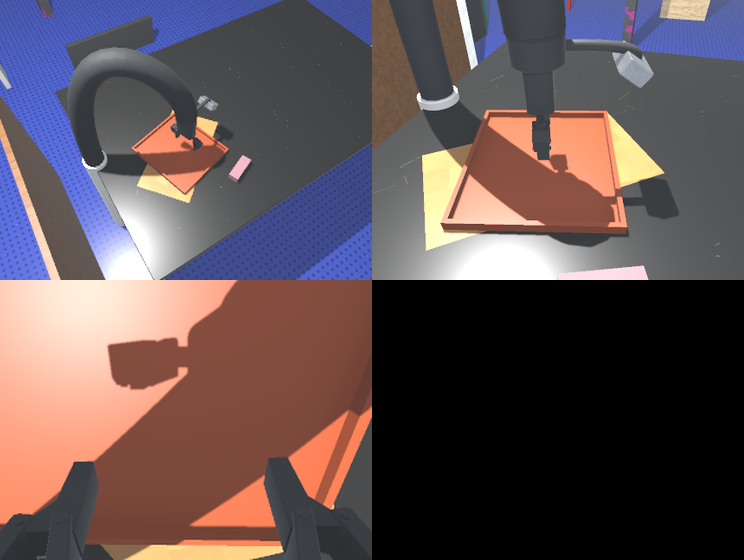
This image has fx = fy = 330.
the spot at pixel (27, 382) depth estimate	19.9 centimeters.
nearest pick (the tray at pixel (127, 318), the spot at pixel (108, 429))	The tray at pixel (127, 318).
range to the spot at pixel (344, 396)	21.1 centimeters.
